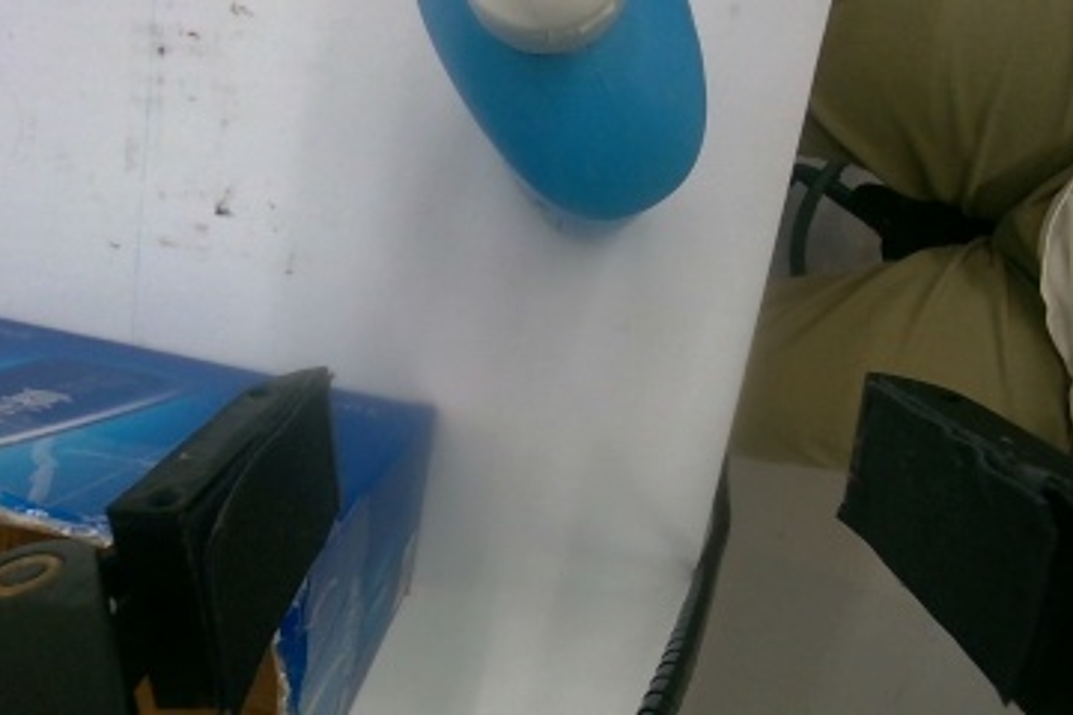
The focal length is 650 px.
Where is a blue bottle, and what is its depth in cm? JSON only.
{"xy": [582, 93], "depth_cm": 12.6}
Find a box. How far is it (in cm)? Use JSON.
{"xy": [16, 463], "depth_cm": 17.7}
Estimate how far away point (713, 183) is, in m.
0.29
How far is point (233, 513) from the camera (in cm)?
7.0
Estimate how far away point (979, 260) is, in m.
0.45
